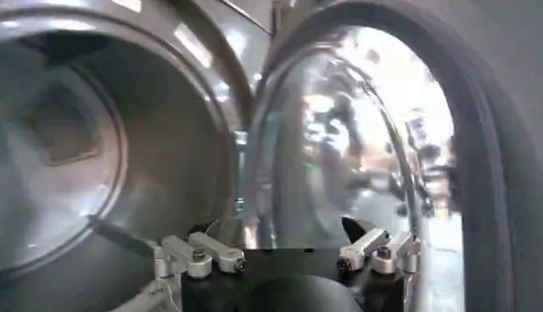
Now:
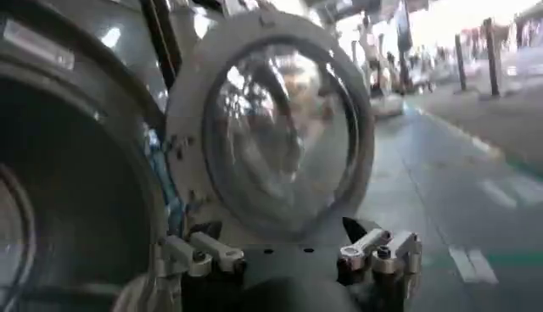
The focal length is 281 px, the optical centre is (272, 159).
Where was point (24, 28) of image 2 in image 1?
[187, 28]
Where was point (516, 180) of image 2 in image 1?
out of view
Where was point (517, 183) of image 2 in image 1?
out of view
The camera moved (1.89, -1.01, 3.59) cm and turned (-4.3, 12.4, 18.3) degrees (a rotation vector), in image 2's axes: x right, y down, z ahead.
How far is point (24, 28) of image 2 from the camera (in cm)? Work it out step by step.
Match in image 1: (187, 28)
Lens distortion: small
Corrected for the turn = (187, 28) rotated by (4.3, -12.4, -18.3) degrees = (62, 34)
Disparity in x = 62 - 24 = 38 px
Pixels from centre = 62 - 272 = -210 px
Depth = (focal length × move right - pixels from centre × move ahead) / disparity = (281 × 1.89 - (-210) × 3.59) / 38 = (531.09 - (-753.9)) / 38 = 1284.99 / 38 = 33.8 cm
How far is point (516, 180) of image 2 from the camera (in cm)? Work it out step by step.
Match in image 1: out of view, so can't triangulate
Estimated depth ≈ 129.9 cm
